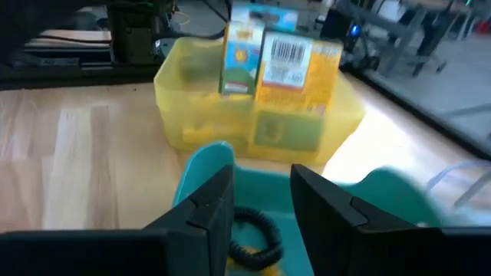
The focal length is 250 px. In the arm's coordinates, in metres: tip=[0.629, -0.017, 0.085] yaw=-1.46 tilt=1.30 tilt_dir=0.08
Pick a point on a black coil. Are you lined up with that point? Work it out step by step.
Black coil: at (256, 261)
Where the gripper would land, going straight down: (250, 255)
Error right in the picture ≈ 0.004 m
Error up in the picture ≈ -0.002 m
Picture right, in the arm's axes = (cos(yaw), sin(yaw)) = (cos(-1.46), sin(-1.46)) = (0.111, -0.994)
Picture up, in the arm's axes = (-sin(yaw), cos(yaw)) = (0.994, 0.111)
Move = error right · picture right + error up · picture up = 0.004 · (0.111, -0.994) + (-0.002) · (0.994, 0.111) = (-0.002, -0.004) m
Goal = tip + move = (0.629, -0.017) + (-0.002, -0.004) = (0.627, -0.021) m
Distance to move = √((-0.002)² + (-0.004)²) = 0.004 m
Lined up (within 0.02 m)? 0.004 < 0.02, so yes
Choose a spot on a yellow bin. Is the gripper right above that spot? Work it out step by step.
Yellow bin: at (275, 133)
Where the gripper would land, going straight down: (250, 255)
Error right in the picture ≈ 0.023 m
Error up in the picture ≈ 0.109 m
Picture right, in the arm's axes = (cos(yaw), sin(yaw)) = (cos(-1.46), sin(-1.46)) = (0.111, -0.994)
Picture up, in the arm's axes = (-sin(yaw), cos(yaw)) = (0.994, 0.111)
Move = error right · picture right + error up · picture up = 0.023 · (0.111, -0.994) + 0.109 · (0.994, 0.111) = (0.111, -0.011) m
Goal = tip + move = (0.629, -0.017) + (0.111, -0.011) = (0.740, -0.028) m
Distance to move = √(0.111² + (-0.011)²) = 0.112 m
Lined up (within 0.02 m)? 0.112 ≥ 0.02, so no
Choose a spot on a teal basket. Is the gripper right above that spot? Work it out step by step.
Teal basket: at (261, 188)
Where the gripper would land, going straight down: (250, 255)
Error right in the picture ≈ 0.010 m
Error up in the picture ≈ 0.049 m
Picture right, in the arm's axes = (cos(yaw), sin(yaw)) = (cos(-1.46), sin(-1.46)) = (0.111, -0.994)
Picture up, in the arm's axes = (-sin(yaw), cos(yaw)) = (0.994, 0.111)
Move = error right · picture right + error up · picture up = 0.010 · (0.111, -0.994) + 0.049 · (0.994, 0.111) = (0.050, -0.005) m
Goal = tip + move = (0.629, -0.017) + (0.050, -0.005) = (0.679, -0.022) m
Distance to move = √(0.050² + (-0.005)²) = 0.050 m
Lined up (within 0.02 m)? 0.050 ≥ 0.02, so no
